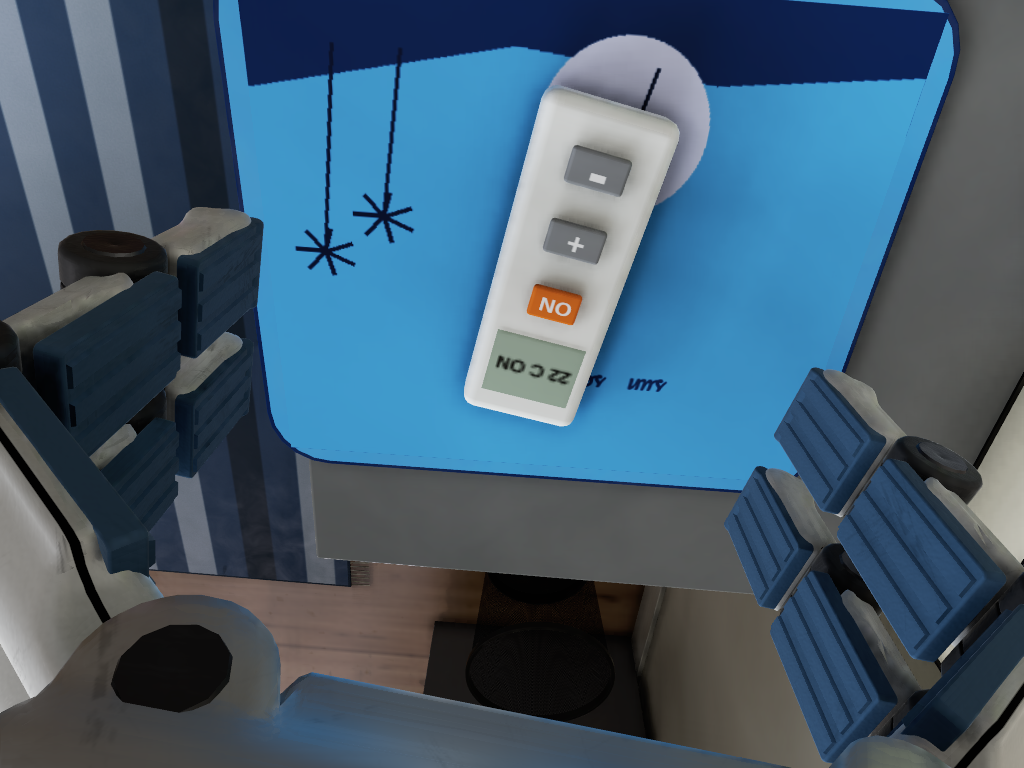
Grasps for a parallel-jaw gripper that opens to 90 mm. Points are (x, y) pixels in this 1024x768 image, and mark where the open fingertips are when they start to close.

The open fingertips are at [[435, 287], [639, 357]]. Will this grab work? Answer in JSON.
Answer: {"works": true}

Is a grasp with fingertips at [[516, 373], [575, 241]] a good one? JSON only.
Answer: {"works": false, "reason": "too_narrow"}

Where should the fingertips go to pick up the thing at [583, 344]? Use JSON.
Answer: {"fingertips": [[468, 243], [644, 290]]}

